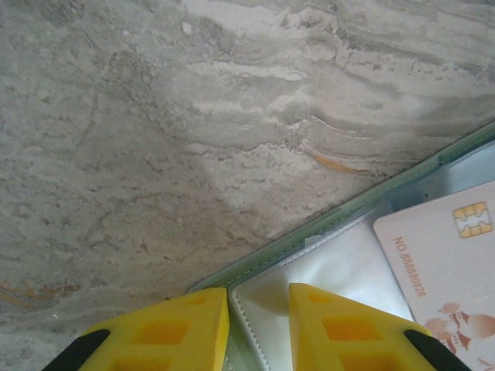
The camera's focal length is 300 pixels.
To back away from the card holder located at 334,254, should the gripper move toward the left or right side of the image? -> left
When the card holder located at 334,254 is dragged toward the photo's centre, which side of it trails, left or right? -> right
